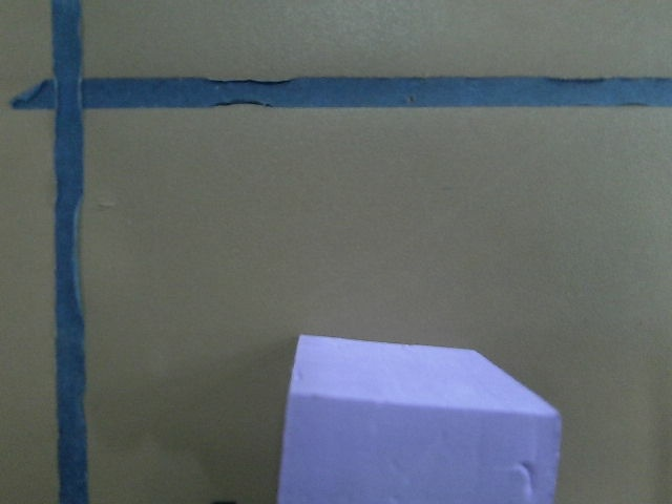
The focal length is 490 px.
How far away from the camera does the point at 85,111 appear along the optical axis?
0.529 ft

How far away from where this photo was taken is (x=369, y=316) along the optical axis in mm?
166

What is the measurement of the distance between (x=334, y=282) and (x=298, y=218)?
0.082ft

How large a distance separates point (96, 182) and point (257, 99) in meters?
0.061

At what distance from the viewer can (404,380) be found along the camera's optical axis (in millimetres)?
121

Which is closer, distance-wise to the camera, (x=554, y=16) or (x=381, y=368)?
(x=381, y=368)

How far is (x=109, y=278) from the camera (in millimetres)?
163

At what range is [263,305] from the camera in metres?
0.164

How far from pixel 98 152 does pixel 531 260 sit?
15.1 cm

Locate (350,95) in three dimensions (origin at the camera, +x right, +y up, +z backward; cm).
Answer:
(0.4, 5.2, -16.4)

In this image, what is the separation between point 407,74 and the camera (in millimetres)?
164

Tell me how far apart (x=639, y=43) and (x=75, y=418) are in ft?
0.759

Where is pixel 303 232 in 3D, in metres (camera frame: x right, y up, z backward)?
(-0.011, 0.006, -0.164)

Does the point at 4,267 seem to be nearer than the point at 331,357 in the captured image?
No

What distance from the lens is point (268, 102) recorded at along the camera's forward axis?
0.535 ft

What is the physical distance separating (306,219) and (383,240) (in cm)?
2.7

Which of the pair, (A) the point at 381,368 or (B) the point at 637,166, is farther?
(B) the point at 637,166

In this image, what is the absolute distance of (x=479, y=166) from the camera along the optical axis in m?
0.166

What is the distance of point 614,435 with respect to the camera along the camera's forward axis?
0.169 metres

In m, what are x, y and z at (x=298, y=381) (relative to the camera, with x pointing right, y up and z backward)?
(-0.009, -0.030, -0.109)

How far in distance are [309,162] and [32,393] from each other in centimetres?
12.1
